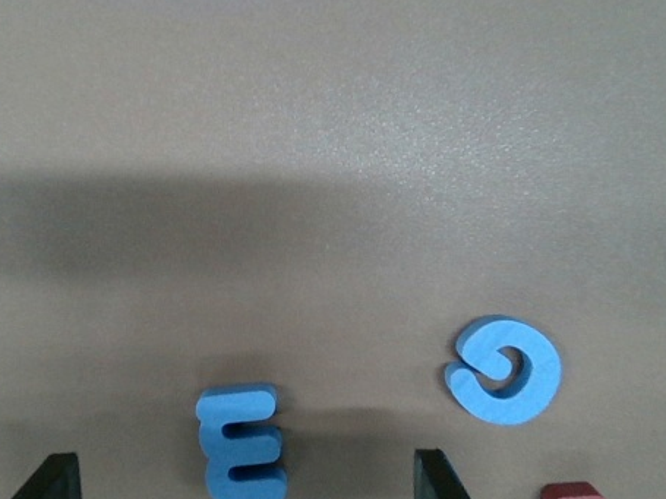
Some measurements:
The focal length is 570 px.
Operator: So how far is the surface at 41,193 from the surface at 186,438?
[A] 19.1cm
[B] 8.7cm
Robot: [B]
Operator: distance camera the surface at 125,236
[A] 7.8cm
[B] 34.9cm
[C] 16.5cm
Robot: [C]
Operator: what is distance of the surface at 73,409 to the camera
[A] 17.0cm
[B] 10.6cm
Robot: [A]
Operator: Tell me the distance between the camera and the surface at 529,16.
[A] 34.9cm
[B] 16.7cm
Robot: [B]
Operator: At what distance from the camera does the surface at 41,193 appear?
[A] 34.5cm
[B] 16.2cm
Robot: [B]
